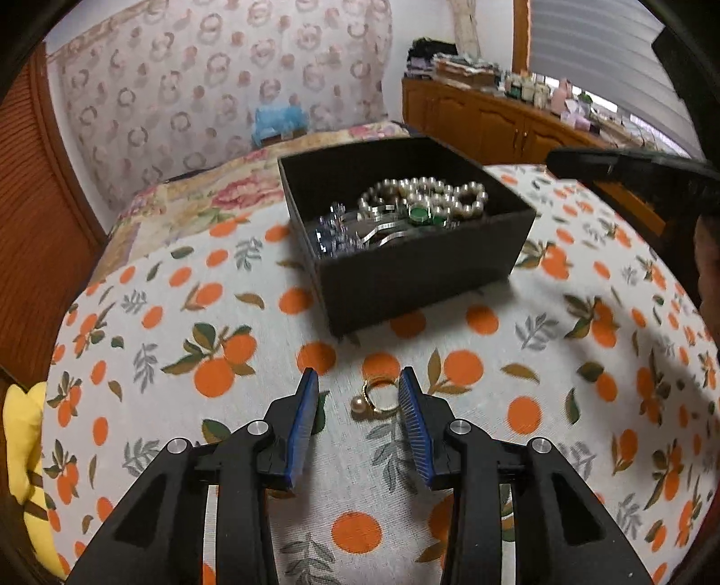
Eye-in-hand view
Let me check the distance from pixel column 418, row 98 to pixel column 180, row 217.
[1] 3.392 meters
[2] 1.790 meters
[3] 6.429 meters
2
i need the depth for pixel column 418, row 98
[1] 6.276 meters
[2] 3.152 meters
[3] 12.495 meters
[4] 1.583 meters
4
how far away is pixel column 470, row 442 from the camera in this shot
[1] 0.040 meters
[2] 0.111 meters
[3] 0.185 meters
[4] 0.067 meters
4
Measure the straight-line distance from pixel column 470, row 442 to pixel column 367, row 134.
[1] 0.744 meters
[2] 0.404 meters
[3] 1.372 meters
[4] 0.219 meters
3
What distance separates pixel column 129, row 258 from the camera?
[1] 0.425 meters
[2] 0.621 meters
2
